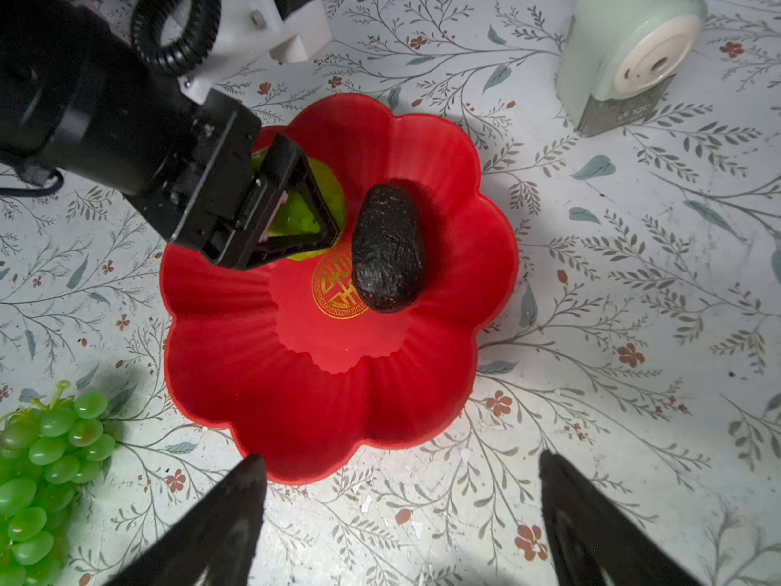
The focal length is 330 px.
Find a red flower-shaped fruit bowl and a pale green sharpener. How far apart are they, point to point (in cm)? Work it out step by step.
Red flower-shaped fruit bowl: pixel (322, 377), depth ≈ 24.8 cm
Pale green sharpener: pixel (628, 39), depth ≈ 19.0 cm
Difference in the image plane ≈ 27.6 cm
Depth difference = 24.8 − 19.0 = 5.8 cm
Distance = √(difference in the image plane² + depth difference²) = √(27.6² + 5.8²) = 28.2 cm
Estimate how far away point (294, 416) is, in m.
0.223
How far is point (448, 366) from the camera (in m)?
0.203
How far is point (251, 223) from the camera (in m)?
0.163
